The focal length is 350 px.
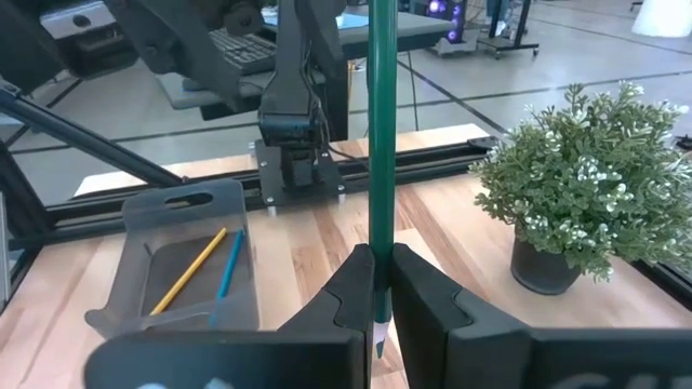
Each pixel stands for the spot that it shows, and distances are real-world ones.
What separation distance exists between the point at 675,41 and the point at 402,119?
457.0cm

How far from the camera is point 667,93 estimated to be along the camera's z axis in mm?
3146

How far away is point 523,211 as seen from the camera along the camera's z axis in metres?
0.307

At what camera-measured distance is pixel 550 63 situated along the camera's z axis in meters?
4.064

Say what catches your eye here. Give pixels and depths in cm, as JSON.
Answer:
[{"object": "green pencil", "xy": [380, 129], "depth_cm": 9.7}, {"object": "grey tray", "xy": [177, 269], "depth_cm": 43.1}]

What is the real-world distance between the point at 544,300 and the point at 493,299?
0.186 ft

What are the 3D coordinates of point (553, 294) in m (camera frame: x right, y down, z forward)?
(0.235, 0.112, 0.395)

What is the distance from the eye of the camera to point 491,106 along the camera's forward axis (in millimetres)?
3097

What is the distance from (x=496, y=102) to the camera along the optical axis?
124.57 inches

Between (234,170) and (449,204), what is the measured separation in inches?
14.59

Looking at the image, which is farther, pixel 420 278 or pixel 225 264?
pixel 225 264

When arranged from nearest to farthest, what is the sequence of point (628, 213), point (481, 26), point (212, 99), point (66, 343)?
1. point (628, 213)
2. point (66, 343)
3. point (212, 99)
4. point (481, 26)

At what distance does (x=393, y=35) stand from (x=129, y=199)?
0.428m

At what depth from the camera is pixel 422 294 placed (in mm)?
75

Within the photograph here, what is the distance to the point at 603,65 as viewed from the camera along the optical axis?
13.048 feet

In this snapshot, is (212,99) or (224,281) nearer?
(224,281)

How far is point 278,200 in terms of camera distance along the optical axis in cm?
51.6

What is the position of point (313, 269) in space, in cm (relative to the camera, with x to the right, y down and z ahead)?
(-4.2, 9.1, 43.4)
